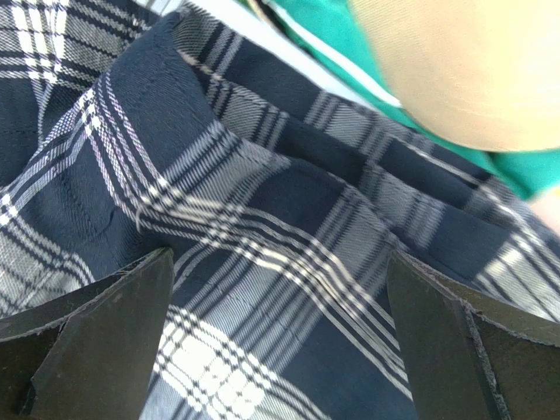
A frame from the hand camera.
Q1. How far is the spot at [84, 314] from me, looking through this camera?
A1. 8.3 centimetres

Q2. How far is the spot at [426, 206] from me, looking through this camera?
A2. 16.9 centimetres

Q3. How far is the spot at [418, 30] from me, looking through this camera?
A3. 17.7 centimetres

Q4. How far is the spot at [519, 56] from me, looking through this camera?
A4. 16.4 centimetres

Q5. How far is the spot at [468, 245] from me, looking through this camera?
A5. 16.5 centimetres

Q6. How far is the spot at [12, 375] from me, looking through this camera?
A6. 6.0 centimetres

